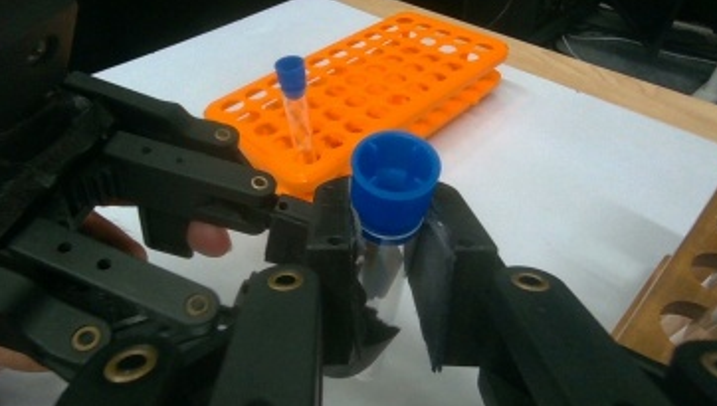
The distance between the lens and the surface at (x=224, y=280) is 26.9 centimeters.
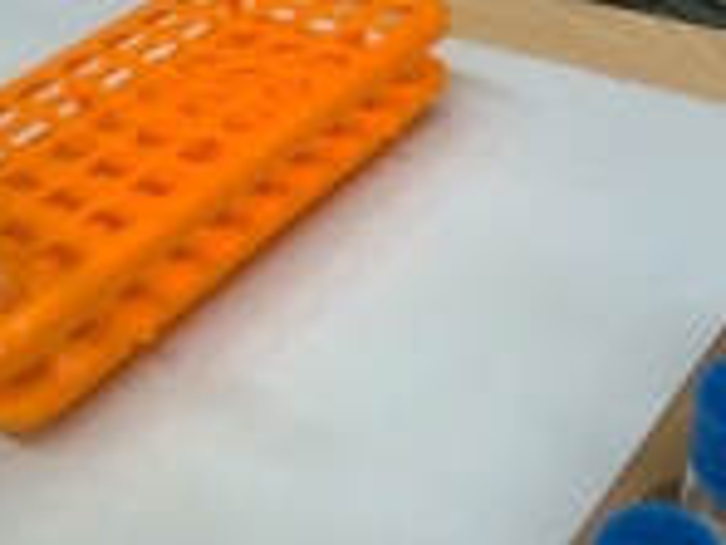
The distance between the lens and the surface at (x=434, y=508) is 29.6 centimeters.
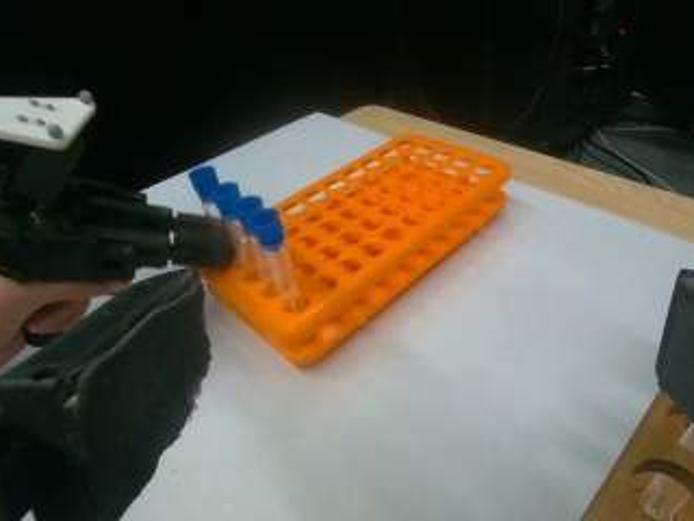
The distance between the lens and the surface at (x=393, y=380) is 29.6 centimeters.
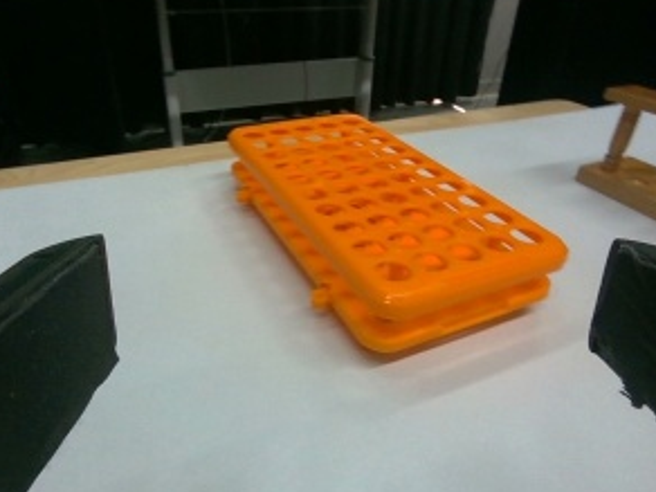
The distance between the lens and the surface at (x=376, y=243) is 26.6 centimeters.
